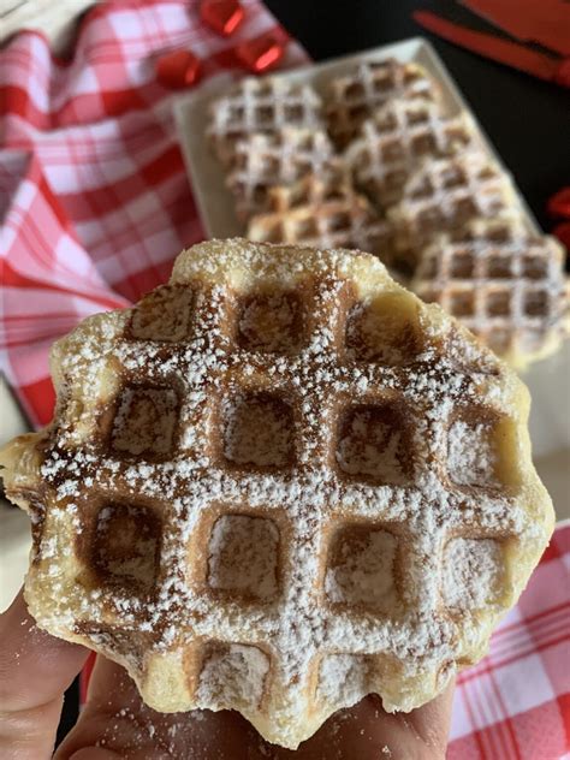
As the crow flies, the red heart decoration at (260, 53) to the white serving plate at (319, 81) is 4.6 cm.
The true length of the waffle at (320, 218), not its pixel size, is 8.6 cm.
